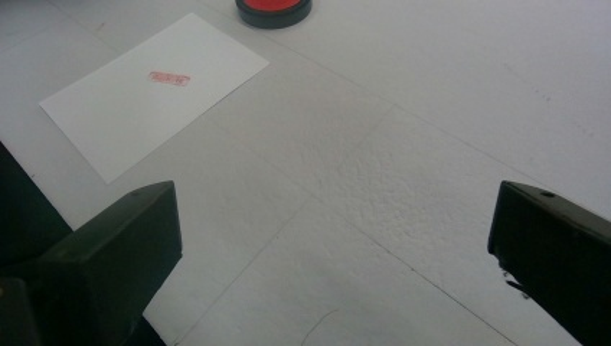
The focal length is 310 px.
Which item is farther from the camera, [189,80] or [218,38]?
[218,38]

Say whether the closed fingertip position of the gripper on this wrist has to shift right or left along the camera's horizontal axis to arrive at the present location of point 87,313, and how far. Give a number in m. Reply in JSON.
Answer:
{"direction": "left", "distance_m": 0.048}

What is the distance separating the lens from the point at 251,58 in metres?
0.255

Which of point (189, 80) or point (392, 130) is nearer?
point (392, 130)

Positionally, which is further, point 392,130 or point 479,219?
point 392,130

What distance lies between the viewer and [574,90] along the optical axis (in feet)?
0.727

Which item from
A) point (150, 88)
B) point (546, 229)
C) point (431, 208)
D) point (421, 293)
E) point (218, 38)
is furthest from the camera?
point (218, 38)

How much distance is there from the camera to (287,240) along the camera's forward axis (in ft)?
0.581

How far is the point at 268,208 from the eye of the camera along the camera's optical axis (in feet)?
0.615

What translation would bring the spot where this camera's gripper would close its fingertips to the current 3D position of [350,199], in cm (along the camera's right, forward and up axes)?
(1.9, 7.5, -1.0)

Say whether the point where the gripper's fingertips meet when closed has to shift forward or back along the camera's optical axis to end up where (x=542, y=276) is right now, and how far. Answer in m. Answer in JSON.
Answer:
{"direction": "back", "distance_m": 0.039}

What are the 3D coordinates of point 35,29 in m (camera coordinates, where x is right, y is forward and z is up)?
(-0.248, 0.287, 0.131)

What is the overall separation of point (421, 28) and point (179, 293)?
0.881ft

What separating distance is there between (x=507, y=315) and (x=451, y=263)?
0.109 ft

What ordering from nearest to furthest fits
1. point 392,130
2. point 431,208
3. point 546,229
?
point 546,229 < point 431,208 < point 392,130

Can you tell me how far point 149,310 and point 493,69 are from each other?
0.280m

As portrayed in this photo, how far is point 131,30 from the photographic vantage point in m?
0.280

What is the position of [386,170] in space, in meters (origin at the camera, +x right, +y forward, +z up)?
(0.051, 0.196, 0.001)

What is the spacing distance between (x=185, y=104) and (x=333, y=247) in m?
0.151

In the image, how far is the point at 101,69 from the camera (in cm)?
25.6

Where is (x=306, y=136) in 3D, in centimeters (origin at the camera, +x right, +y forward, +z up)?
(0.1, 21.3, 2.4)

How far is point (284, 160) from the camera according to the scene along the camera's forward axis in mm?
204

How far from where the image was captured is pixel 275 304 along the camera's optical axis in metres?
0.160

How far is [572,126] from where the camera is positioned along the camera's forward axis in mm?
206

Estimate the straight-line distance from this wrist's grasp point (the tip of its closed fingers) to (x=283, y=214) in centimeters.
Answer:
7.8

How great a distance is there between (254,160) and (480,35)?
0.698 feet

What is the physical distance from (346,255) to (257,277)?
0.050m
